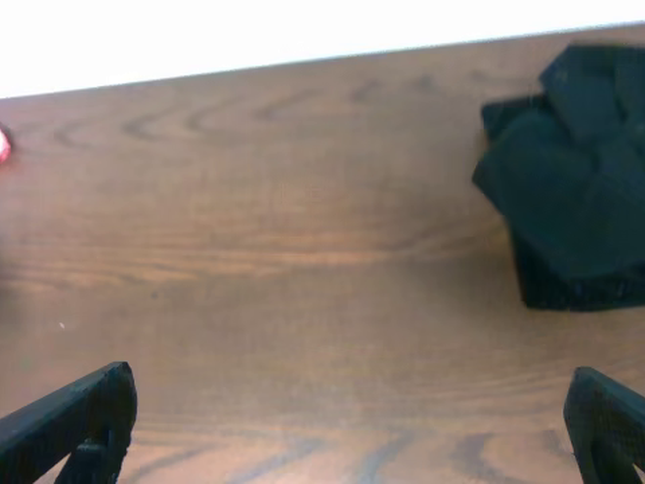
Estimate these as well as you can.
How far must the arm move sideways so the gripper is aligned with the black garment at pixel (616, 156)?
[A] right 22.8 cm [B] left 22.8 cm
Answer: A
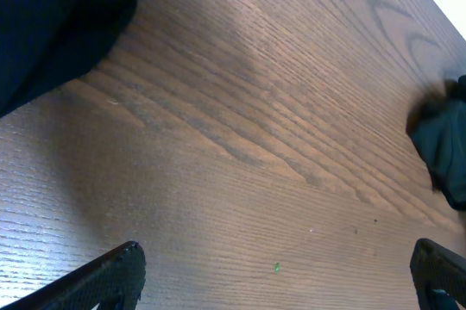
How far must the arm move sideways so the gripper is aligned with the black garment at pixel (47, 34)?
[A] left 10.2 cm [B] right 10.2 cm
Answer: A
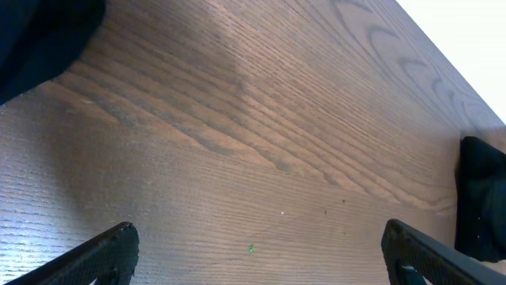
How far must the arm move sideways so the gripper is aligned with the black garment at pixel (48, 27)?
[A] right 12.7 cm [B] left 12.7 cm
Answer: B
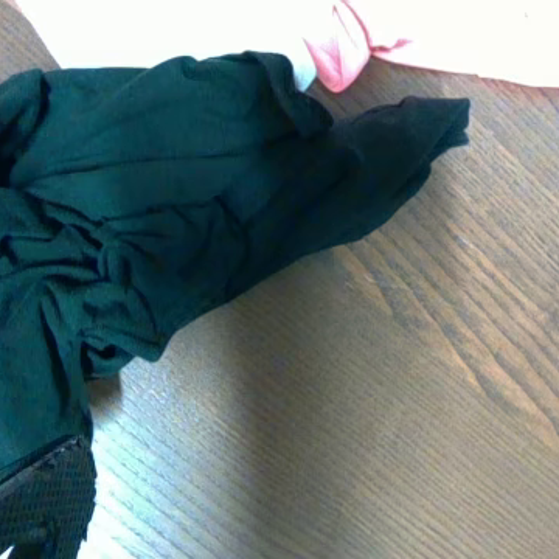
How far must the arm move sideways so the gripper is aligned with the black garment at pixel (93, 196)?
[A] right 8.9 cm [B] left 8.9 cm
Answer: B
